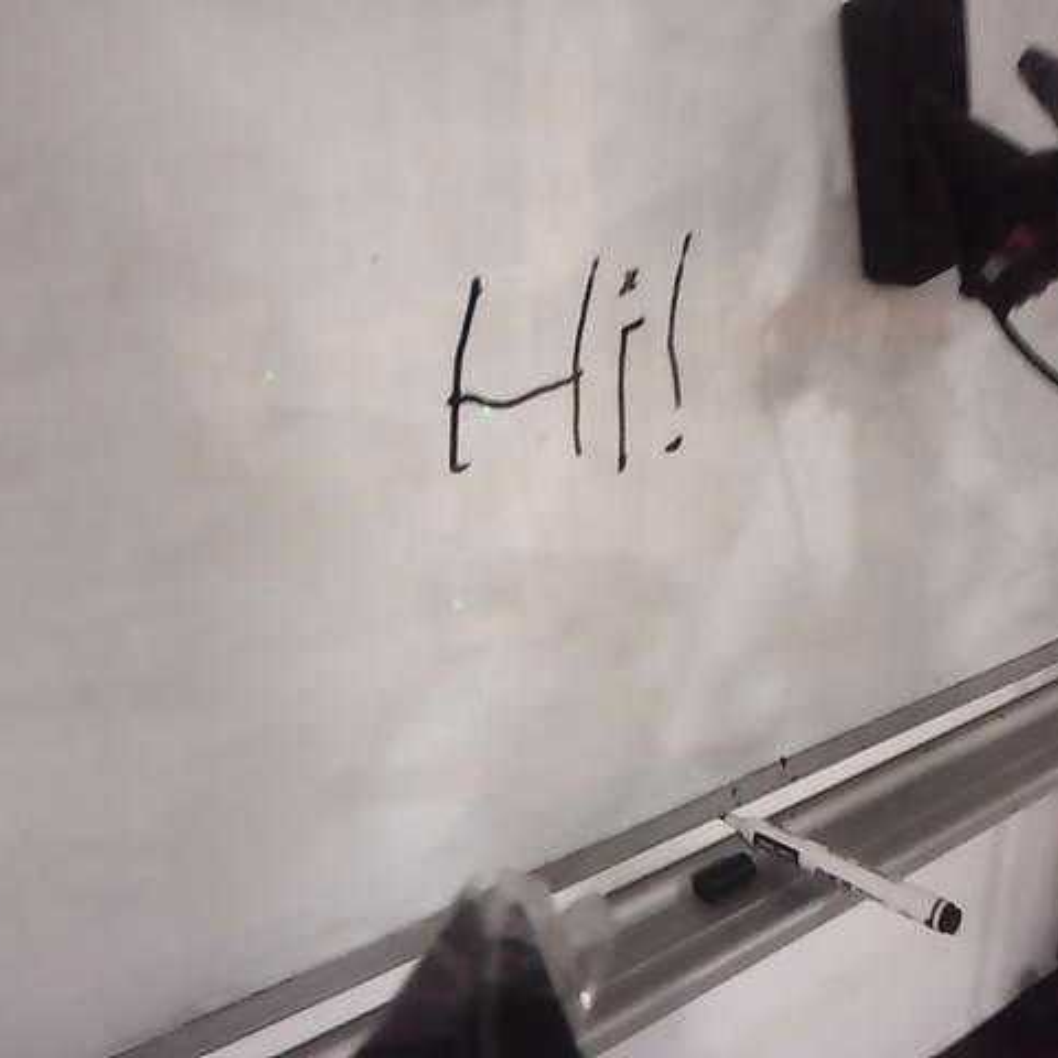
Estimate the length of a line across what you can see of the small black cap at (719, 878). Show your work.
Real size ~ 3.6 cm
Edge pixels: (695, 893), (752, 859)
Size in pixels = sqrt((752 - 695)**2 + (893 - 859)**2) = 66 px
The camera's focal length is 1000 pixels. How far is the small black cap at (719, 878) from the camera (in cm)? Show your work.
Depth = focal length * real size / size in pixels = 1000 * 3.6 / 66 = 54.5 cm
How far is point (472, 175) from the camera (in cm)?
35.6
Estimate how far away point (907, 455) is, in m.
0.541
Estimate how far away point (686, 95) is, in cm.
39.2
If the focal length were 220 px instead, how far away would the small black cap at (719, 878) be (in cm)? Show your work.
Depth = focal length * real size / size in pixels = 220 * 3.6 / 66 = 12.0 cm
